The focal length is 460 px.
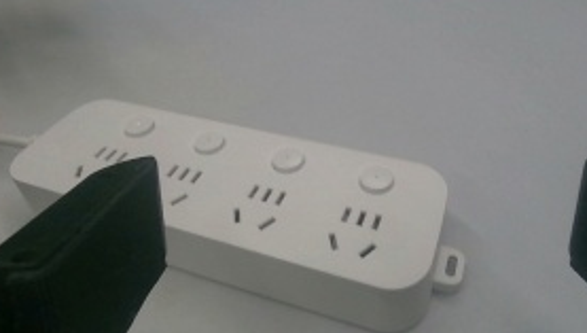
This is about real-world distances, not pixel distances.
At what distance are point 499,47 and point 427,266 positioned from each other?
0.796ft

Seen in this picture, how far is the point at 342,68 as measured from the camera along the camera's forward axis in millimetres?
333

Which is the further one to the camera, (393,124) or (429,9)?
(429,9)

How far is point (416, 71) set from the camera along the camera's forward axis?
325 mm

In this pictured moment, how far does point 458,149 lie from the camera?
0.856ft

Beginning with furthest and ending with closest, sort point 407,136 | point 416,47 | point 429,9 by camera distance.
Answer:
point 429,9 > point 416,47 > point 407,136

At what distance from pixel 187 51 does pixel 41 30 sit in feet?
0.48

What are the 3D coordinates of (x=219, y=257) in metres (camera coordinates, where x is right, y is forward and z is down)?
(-0.030, 0.192, 0.037)

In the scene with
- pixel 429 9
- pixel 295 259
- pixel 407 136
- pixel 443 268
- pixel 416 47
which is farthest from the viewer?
pixel 429 9

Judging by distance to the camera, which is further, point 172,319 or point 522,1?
point 522,1

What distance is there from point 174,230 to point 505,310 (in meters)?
0.14

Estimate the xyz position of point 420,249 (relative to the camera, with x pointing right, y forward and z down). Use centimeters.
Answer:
(4.8, 17.3, 3.1)

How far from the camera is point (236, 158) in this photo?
0.723ft

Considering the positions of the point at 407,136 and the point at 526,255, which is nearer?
the point at 526,255

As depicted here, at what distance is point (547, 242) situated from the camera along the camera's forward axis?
0.690ft

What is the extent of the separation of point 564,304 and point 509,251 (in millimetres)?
31

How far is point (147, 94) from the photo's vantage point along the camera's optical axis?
1.062ft

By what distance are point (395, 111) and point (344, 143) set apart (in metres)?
0.05

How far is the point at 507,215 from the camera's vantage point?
224mm

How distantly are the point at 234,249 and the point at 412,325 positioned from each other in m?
0.08

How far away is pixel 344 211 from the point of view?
7.50 inches

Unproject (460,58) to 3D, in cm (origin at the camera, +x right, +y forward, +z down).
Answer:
(12.5, 33.4, -8.1)

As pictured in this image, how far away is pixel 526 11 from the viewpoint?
0.38 metres
